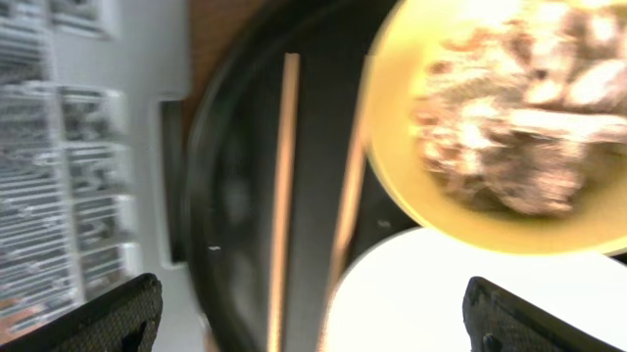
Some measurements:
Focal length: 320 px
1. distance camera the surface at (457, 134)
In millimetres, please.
roughly 155 millimetres
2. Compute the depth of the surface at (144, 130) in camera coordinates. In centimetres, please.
roughly 25.2 centimetres
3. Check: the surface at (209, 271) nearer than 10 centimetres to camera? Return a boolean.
false
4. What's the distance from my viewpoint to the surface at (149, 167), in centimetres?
roughly 25.9 centimetres
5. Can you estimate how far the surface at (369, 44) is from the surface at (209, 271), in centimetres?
roughly 23.2 centimetres
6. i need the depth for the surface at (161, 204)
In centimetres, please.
roughly 27.1 centimetres
